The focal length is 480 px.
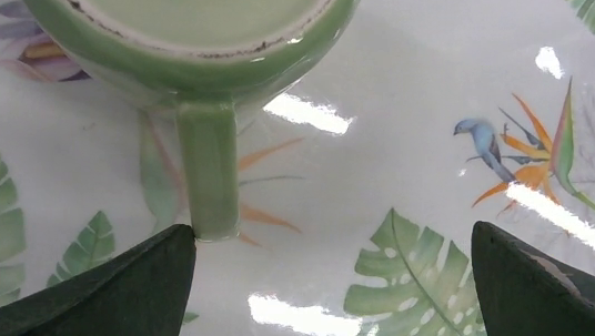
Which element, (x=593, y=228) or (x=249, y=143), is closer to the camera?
(x=249, y=143)

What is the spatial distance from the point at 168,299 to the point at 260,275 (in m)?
0.070

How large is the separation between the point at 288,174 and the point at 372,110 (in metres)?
0.045

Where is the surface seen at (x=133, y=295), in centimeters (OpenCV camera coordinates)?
(-3.5, 2.8, 10.7)

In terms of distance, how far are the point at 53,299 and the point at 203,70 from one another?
0.052 m

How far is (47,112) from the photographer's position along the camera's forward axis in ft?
0.581

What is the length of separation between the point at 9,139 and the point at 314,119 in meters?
0.110

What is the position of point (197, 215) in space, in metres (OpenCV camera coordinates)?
(-0.028, 0.013, 0.136)

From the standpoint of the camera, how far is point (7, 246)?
176mm

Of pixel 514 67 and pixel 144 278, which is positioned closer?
pixel 144 278

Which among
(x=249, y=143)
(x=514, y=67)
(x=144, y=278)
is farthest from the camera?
(x=514, y=67)

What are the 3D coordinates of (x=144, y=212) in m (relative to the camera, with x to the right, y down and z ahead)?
(-0.057, 0.017, 0.185)

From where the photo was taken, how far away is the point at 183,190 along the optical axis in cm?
18.7

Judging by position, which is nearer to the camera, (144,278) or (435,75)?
(144,278)

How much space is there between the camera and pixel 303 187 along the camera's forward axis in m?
0.196

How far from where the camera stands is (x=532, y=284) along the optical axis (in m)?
0.098

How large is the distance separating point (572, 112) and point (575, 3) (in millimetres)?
53

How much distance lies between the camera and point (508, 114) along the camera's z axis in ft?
0.705

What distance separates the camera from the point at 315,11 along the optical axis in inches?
4.08

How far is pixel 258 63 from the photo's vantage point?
10.3 cm

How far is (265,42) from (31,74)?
11.3 cm

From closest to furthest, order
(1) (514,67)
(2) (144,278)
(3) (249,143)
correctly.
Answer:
(2) (144,278) < (3) (249,143) < (1) (514,67)

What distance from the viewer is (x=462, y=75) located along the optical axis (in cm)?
20.9
